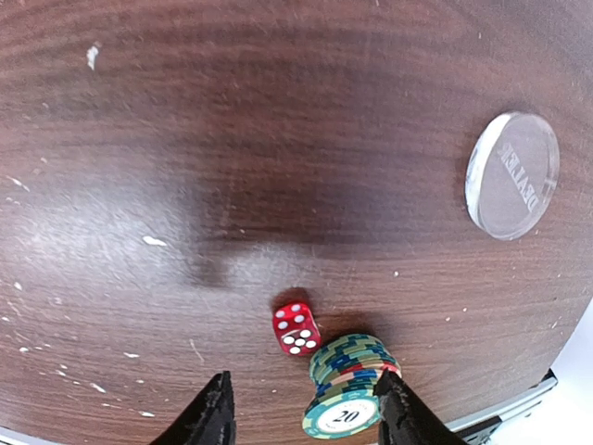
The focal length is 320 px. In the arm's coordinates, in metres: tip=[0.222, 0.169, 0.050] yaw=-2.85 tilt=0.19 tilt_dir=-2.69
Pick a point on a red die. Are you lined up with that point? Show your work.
Red die: at (295, 328)
Going straight down, the gripper lands at: (292, 334)
Error right in the picture ≈ 0.002 m
Error up in the picture ≈ 0.003 m
Picture right, in the arm's axes = (cos(yaw), sin(yaw)) = (cos(-2.85), sin(-2.85)) = (-0.958, -0.287)
Picture up, in the arm's axes = (-sin(yaw), cos(yaw)) = (0.287, -0.958)
Move = error right × picture right + error up × picture up = 0.002 × (-0.958, -0.287) + 0.003 × (0.287, -0.958) = (-0.001, -0.003) m
Goal = tip + move = (0.222, 0.169) + (-0.001, -0.003) = (0.221, 0.166) m
Distance to move = √((-0.001)² + (-0.003)²) = 0.003 m
Lined up (within 0.02 m)? 0.003 < 0.02, so yes
